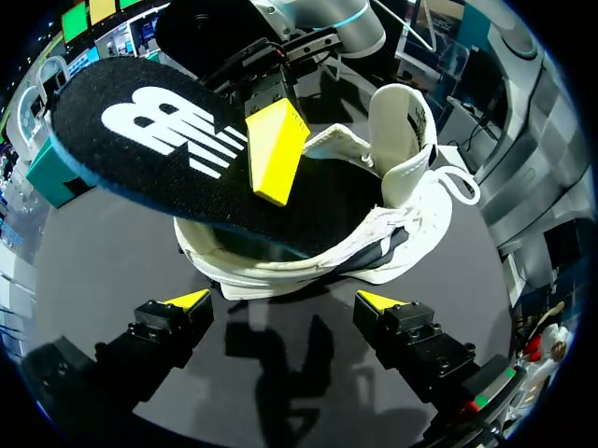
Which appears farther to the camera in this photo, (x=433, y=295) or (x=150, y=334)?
(x=433, y=295)

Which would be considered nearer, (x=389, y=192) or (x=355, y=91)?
(x=389, y=192)

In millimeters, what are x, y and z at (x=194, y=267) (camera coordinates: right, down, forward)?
(-104, 47, 190)

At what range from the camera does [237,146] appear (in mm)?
71

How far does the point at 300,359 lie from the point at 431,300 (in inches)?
6.47

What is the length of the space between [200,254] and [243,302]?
3.69 inches

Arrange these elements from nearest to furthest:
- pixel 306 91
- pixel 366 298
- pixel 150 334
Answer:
pixel 150 334 < pixel 366 298 < pixel 306 91

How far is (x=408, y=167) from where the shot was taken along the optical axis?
7.6 centimetres

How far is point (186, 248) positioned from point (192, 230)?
14 mm

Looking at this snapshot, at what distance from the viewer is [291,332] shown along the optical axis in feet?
0.545

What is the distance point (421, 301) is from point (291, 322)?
0.151 meters

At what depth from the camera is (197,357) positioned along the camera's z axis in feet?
0.477

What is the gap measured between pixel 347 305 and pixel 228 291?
0.115 meters

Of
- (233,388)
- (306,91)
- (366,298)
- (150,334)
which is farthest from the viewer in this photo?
(306,91)

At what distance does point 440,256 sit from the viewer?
0.207 m

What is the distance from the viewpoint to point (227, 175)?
6.5 cm

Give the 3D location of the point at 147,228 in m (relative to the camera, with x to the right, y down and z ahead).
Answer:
(-0.188, 0.006, 0.206)

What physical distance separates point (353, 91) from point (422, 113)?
1.507 ft

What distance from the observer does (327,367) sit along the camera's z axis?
0.492ft

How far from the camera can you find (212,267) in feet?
0.360

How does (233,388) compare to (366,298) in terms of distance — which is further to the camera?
(233,388)

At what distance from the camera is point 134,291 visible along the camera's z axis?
0.167 m

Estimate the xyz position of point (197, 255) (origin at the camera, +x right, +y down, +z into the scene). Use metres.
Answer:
(-0.055, 0.019, 0.105)
